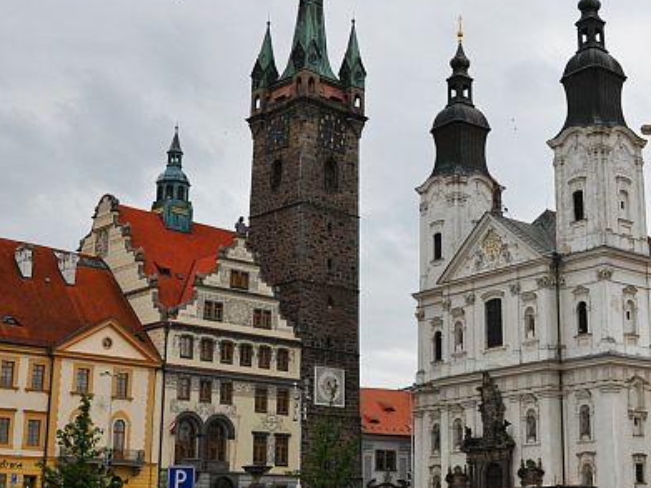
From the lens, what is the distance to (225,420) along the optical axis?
71646mm

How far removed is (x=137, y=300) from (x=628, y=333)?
29665mm

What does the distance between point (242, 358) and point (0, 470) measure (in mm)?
16277

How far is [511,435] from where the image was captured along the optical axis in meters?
77.9

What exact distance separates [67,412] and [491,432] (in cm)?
2723

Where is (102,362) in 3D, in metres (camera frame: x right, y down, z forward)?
(-11.75, 6.26, 67.08)

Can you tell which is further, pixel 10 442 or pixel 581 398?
pixel 581 398

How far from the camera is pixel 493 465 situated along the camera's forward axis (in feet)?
255

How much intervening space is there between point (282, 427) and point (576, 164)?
2499cm

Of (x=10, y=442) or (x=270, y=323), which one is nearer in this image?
(x=10, y=442)

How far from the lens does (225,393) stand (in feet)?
236

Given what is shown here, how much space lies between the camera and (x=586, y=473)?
240 ft

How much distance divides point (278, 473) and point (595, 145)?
92.7 feet

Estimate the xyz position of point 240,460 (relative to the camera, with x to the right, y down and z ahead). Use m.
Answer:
(-4.81, 12.38, 71.78)

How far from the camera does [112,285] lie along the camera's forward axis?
7440cm

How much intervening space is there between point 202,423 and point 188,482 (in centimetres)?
3156

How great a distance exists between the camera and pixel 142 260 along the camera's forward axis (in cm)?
7340

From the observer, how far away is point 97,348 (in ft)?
220

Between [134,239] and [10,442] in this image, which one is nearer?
[10,442]

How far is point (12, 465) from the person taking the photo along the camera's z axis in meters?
62.7

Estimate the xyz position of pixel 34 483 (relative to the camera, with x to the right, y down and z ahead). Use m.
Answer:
(-14.40, 11.91, 63.29)
